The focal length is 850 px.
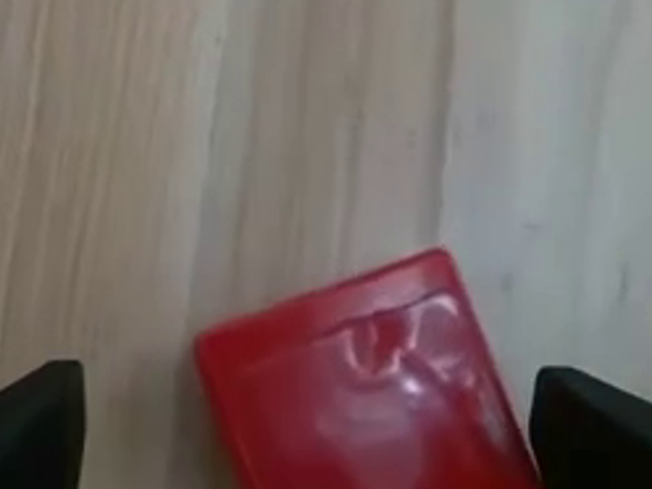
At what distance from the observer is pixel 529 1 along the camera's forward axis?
0.439 ft

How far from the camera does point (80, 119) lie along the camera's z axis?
12.1 cm

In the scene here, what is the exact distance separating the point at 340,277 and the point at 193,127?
1.20 inches

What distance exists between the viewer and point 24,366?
0.115m

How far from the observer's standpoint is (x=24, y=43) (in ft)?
0.397

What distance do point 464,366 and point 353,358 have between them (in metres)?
0.014

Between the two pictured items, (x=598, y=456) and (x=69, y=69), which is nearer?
(x=598, y=456)

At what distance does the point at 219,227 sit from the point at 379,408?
36 millimetres

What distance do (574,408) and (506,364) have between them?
0.087 ft

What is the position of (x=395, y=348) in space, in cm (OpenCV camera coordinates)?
(0.8, 1.3, 10.6)

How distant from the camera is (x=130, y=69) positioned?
4.84 inches

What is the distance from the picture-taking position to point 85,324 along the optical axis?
117mm

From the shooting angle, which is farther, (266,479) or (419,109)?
(419,109)

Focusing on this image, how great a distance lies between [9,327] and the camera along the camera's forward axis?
11.5 centimetres

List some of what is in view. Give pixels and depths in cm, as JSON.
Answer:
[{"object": "red block", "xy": [403, 485], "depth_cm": 10.3}]

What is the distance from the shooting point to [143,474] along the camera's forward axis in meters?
0.115

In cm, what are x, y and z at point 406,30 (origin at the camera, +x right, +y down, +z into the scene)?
(1.2, -3.2, 13.0)
